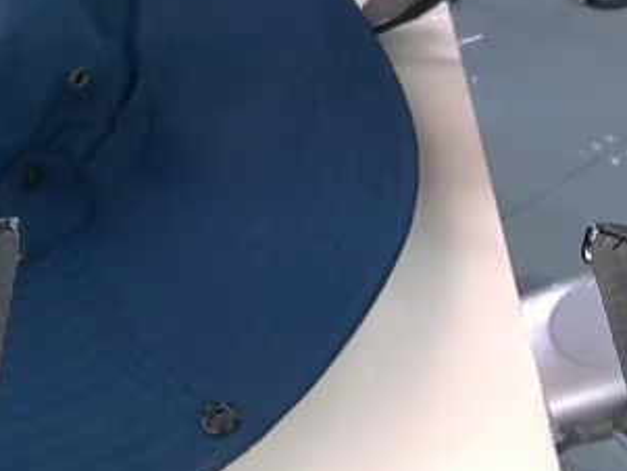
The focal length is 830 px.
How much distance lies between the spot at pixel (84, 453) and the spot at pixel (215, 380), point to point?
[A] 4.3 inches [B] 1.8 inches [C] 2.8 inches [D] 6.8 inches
B

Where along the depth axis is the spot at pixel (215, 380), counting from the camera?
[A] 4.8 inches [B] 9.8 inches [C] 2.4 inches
B

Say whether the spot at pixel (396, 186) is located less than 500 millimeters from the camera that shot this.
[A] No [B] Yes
B

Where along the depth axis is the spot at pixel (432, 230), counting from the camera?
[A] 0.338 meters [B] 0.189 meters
A

